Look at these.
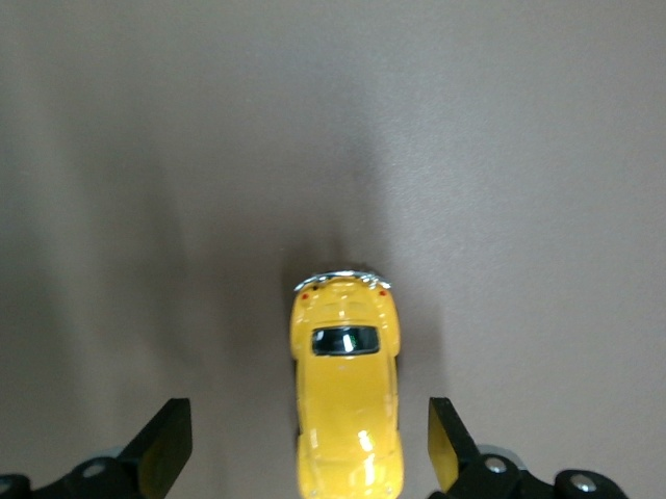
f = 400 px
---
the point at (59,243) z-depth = 184 millimeters.
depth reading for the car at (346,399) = 155 millimeters.
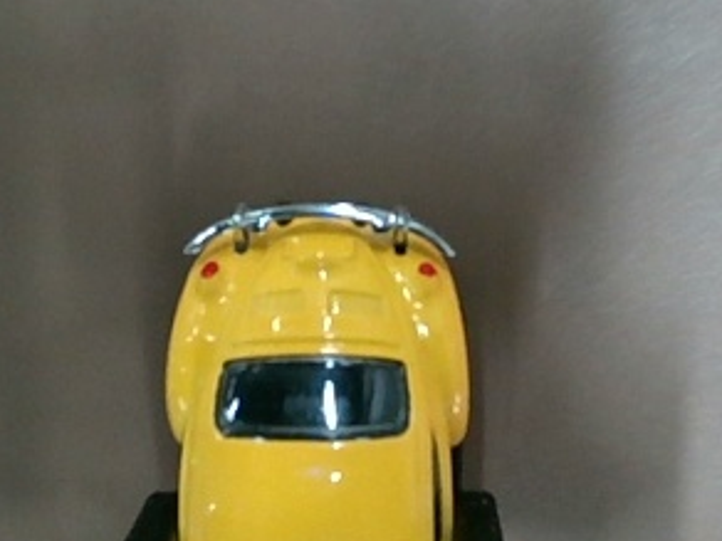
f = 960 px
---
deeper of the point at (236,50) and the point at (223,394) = The point at (236,50).
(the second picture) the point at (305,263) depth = 137 millimeters.
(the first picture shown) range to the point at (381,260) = 181 millimeters.
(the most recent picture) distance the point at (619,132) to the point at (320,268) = 53 millimeters.
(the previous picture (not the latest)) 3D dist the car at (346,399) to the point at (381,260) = 61 millimeters.
